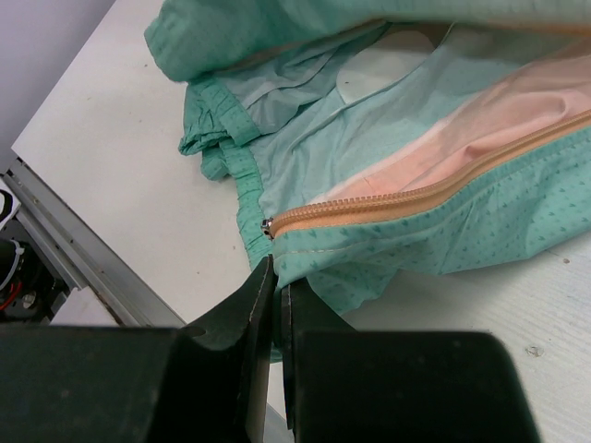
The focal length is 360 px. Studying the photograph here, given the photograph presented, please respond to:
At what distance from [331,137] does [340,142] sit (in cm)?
1.1

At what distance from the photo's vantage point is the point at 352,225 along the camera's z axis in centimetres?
12.1

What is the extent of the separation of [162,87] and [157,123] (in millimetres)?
58

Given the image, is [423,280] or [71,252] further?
[71,252]

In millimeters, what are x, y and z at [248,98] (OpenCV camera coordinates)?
(-38, -105, 295)

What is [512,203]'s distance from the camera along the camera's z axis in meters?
0.178

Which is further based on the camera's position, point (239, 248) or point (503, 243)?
point (239, 248)

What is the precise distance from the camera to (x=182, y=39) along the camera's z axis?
276 millimetres

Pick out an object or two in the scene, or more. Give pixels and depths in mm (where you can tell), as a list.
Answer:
- small metal stop (267,226)
- orange zipper (416,194): 131 mm
- metal rail (65,240): 422 mm

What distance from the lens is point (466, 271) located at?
194mm

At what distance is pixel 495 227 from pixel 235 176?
195mm

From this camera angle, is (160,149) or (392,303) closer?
(392,303)

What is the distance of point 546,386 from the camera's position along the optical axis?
0.160 meters

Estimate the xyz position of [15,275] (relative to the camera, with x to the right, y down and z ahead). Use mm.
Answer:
(-321, 55, 409)

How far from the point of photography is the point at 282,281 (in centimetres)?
11.2

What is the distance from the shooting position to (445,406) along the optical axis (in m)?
0.029

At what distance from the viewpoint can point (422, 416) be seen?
2.8cm

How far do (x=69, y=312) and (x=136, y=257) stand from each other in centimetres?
9.5
